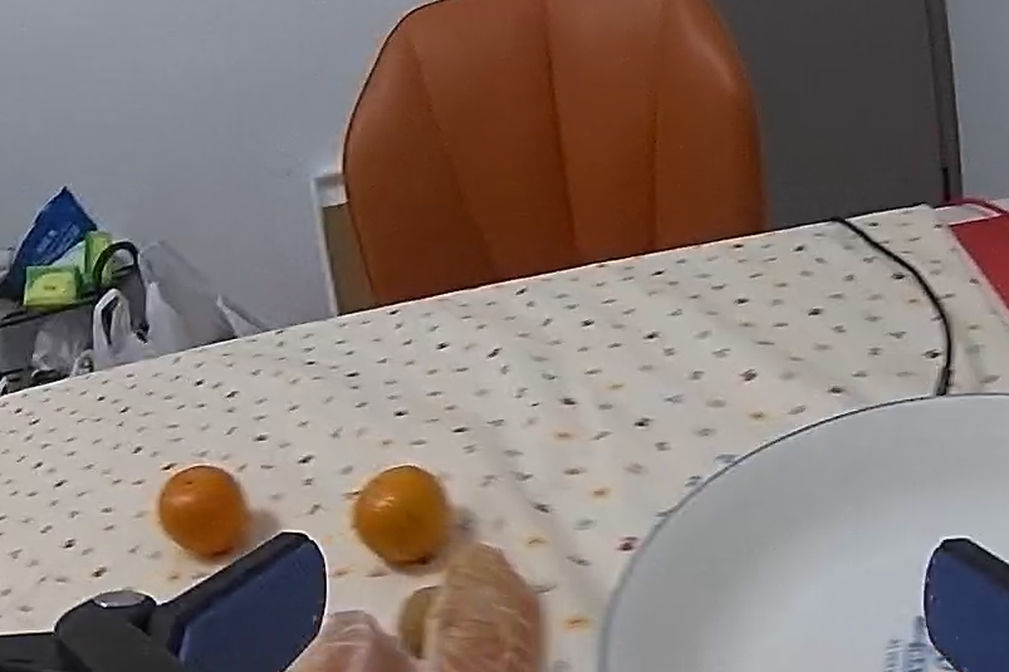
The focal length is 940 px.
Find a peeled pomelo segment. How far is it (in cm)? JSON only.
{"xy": [485, 632], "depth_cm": 28.7}
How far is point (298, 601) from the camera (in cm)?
11.6
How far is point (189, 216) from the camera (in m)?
2.02
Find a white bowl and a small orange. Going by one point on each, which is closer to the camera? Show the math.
White bowl: pixel (772, 598), depth ≈ 29.4 cm
Small orange: pixel (402, 519), depth ≈ 35.5 cm
Compare the depths: 29.4 < 35.5
Closer: white bowl
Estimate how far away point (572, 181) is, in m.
1.10
